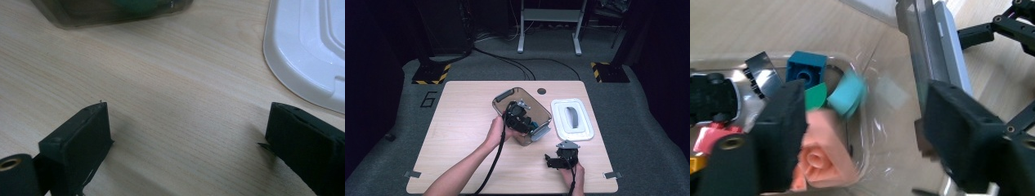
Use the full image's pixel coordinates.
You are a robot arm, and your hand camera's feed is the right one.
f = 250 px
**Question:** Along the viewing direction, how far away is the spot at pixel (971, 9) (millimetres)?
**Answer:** 300 millimetres

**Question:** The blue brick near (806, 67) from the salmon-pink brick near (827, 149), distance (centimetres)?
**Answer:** 7.3 centimetres

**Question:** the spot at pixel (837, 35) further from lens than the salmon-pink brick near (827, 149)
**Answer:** yep

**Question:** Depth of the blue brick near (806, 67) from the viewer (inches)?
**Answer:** 8.4 inches

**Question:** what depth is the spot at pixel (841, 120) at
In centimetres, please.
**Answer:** 23.3 centimetres

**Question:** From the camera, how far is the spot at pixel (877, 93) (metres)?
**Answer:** 0.250 metres

